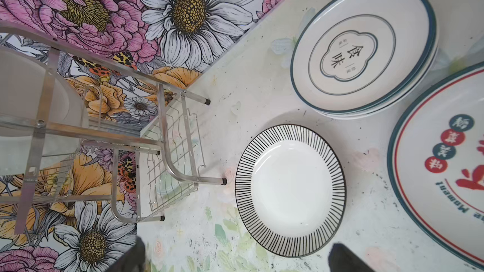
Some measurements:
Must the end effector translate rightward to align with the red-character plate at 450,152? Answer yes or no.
Yes
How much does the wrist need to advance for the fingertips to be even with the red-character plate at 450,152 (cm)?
12.6 centimetres in the pointing direction.
